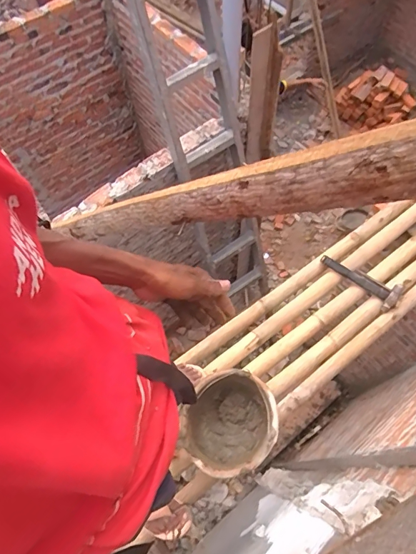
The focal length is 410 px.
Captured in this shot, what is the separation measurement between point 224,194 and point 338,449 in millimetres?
1811

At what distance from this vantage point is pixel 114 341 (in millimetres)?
445

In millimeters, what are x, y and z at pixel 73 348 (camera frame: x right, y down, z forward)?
(-123, 65, 373)

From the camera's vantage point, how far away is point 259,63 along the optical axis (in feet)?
6.11

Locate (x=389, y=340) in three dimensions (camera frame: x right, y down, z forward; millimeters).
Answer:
(1010, 355, 2273)

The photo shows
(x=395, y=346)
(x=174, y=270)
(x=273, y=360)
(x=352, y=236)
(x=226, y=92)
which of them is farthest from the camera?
(x=395, y=346)

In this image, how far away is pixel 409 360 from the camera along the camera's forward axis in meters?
2.21

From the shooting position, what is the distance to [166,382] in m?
0.50

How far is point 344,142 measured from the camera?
0.35 m

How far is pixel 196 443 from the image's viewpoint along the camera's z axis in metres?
1.19

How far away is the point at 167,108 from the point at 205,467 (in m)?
1.28

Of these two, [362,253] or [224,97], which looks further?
[224,97]

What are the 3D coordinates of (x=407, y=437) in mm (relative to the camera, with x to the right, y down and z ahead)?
(528, 426, 1083)

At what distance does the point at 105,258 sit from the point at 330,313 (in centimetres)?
110.1

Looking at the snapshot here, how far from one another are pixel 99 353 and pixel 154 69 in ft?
4.50

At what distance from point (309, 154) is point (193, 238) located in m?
1.84

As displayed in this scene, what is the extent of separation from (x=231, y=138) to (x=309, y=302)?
2.922 ft

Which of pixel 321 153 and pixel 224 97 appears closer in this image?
pixel 321 153

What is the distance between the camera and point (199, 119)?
244.6 cm

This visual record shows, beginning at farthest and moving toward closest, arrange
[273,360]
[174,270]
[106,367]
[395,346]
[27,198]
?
[395,346]
[273,360]
[174,270]
[106,367]
[27,198]

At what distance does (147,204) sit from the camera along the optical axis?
0.63 m

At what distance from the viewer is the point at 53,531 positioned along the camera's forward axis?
1.189 ft

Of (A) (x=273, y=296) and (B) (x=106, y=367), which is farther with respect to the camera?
(A) (x=273, y=296)
